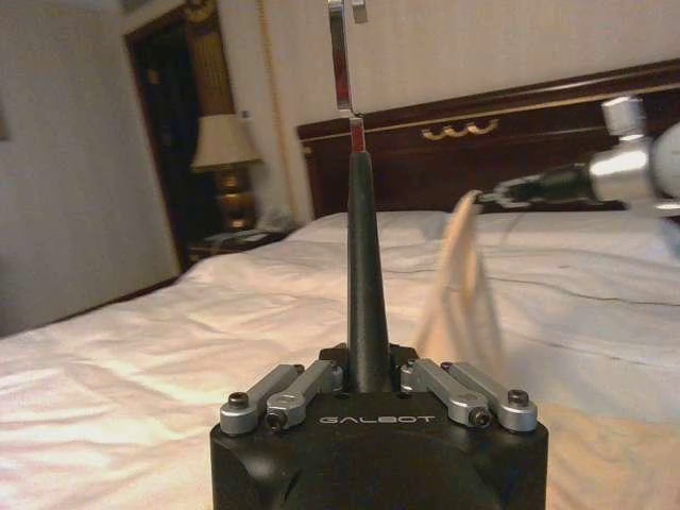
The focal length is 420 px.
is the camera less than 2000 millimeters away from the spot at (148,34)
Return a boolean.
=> false
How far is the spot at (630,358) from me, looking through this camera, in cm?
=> approximately 77.0 centimeters
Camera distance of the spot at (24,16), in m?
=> approximately 2.863 meters
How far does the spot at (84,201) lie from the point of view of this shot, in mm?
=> approximately 3231 millimeters
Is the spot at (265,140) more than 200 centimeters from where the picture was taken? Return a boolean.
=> true
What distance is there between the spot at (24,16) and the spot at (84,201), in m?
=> approximately 1.283 meters
